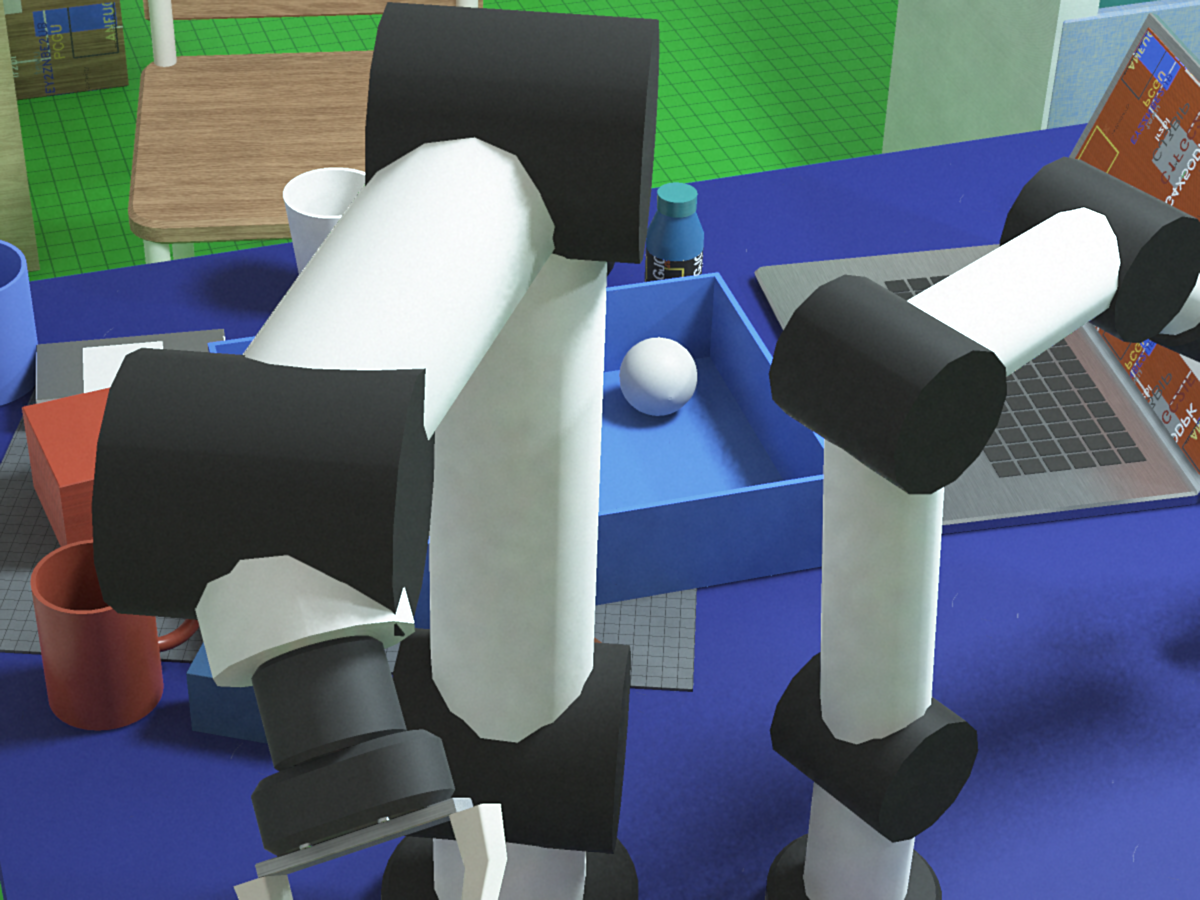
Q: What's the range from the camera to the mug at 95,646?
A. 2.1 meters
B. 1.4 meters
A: B
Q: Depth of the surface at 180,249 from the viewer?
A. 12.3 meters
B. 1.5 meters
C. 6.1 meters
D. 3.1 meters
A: D
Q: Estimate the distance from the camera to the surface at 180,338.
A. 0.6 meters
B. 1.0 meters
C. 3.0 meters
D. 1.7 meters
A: D
